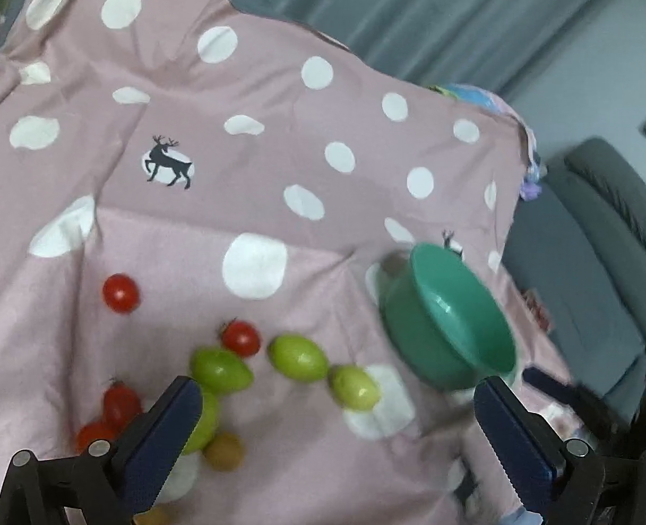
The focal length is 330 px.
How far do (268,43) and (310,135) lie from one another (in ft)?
0.636

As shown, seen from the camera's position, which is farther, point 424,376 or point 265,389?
point 424,376

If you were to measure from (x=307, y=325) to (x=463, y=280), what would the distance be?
0.273 metres

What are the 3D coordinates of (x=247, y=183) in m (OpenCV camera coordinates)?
(-0.099, -0.104, 0.412)

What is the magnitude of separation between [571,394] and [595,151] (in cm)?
115.8

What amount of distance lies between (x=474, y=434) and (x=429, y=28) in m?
1.188

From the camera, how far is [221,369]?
20.4 cm

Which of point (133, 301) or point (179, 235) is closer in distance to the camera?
point (133, 301)

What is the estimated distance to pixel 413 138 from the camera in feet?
2.205

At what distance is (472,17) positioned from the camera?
0.899m

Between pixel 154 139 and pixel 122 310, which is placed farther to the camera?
pixel 154 139

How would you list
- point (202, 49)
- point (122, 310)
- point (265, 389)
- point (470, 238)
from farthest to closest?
point (470, 238) > point (202, 49) > point (265, 389) > point (122, 310)

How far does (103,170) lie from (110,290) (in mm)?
146

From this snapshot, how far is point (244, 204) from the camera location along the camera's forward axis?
381 mm

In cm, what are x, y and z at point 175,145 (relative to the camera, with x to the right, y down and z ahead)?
(-19.2, -15.4, 37.8)

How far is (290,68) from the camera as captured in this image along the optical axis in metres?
0.520

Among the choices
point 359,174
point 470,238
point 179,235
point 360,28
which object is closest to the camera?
point 179,235

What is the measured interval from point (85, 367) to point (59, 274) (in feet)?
0.213

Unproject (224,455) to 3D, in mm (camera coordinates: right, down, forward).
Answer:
(-62, 117, 169)

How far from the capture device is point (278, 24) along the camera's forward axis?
47.4cm

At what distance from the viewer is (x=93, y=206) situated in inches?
8.29

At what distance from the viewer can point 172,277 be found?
0.257 metres

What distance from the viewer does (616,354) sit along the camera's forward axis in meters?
0.603
